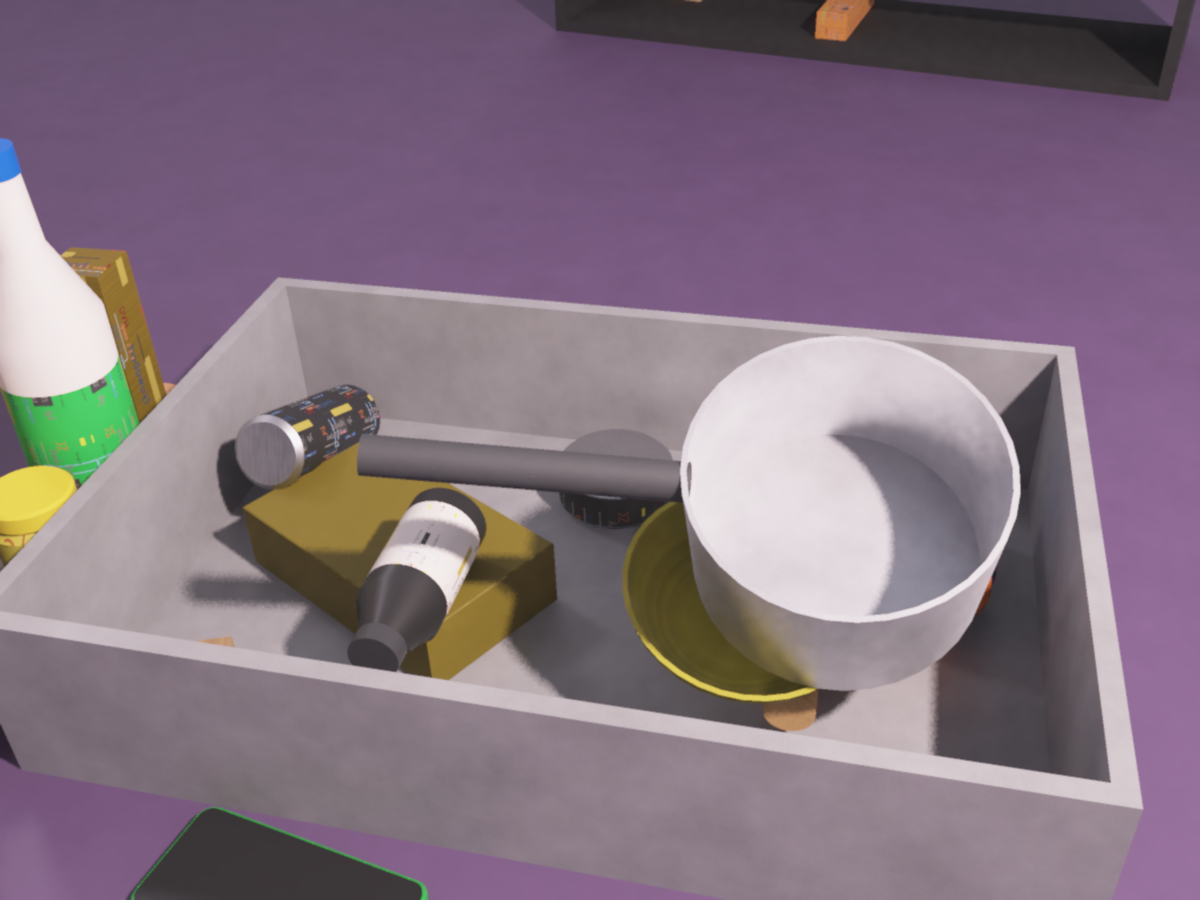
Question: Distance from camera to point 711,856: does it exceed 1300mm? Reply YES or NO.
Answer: NO.

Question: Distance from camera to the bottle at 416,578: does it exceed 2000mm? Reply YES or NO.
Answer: NO.

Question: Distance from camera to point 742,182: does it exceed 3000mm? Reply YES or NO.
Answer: NO.

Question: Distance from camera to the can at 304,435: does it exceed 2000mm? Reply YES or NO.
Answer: NO.

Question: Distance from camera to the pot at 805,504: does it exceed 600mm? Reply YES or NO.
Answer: YES.

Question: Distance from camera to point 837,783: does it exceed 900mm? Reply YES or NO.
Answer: NO.

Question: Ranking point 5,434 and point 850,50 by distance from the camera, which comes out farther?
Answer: Point 850,50.

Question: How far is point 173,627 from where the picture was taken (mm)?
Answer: 822mm.

